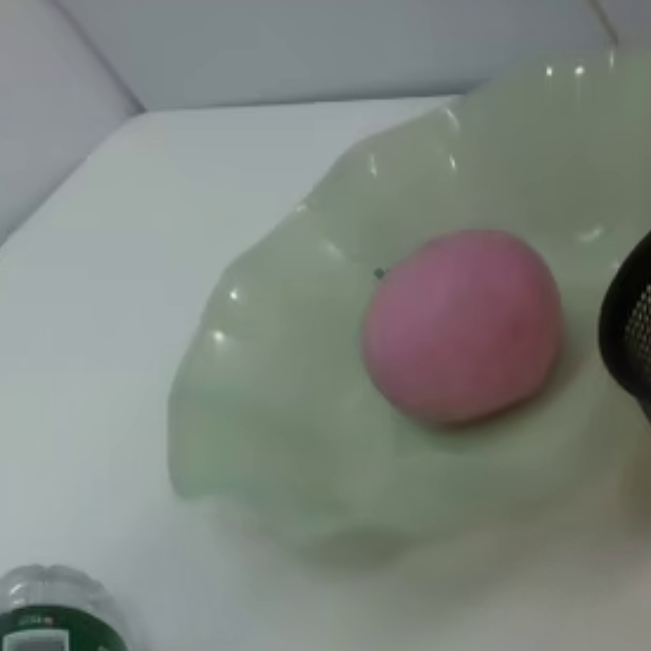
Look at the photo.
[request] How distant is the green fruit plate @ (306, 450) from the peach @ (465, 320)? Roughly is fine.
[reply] 0.09 m.
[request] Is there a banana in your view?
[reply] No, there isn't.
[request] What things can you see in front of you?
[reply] A pink rounded object, a pale green wavy-edged dish, part of a clear bottle with a green label, and part of a black object with a mesh-like surface, with a white surface and pale walls around them.
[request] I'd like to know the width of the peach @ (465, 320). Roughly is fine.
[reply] 0.07 m.
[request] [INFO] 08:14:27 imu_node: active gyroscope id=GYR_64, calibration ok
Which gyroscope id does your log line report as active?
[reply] GYR_64
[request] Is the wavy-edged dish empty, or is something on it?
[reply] It has a pink rounded object resting on it.
